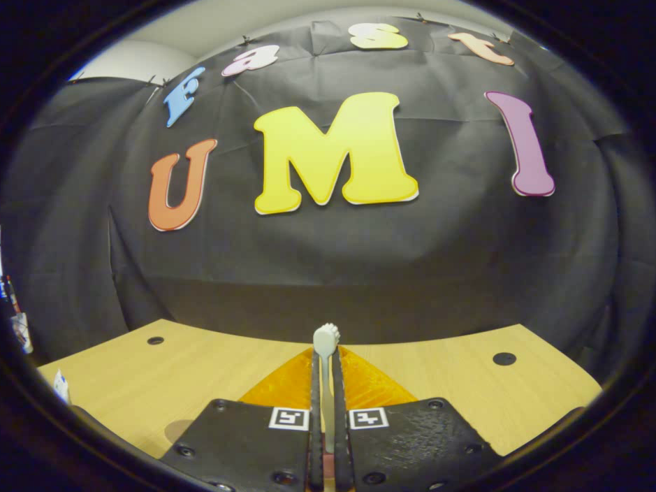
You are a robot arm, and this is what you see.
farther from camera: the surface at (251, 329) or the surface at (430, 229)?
The surface at (251, 329).
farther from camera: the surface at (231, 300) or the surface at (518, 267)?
The surface at (231, 300).
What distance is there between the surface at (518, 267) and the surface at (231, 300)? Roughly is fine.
69 cm.
